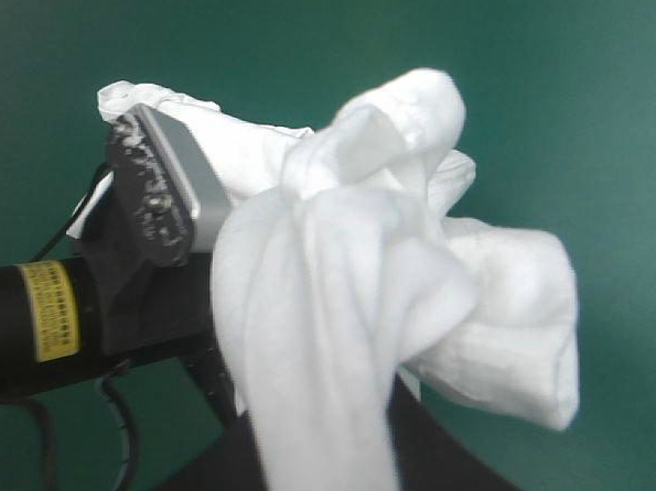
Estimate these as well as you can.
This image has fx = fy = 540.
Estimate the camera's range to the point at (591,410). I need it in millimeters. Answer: 274mm
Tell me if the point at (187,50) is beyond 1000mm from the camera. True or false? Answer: False
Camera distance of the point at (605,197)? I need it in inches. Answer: 11.3in
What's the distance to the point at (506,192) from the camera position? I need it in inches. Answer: 12.2in
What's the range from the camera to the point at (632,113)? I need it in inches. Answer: 11.3in
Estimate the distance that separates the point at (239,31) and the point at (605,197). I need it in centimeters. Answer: 29.4cm
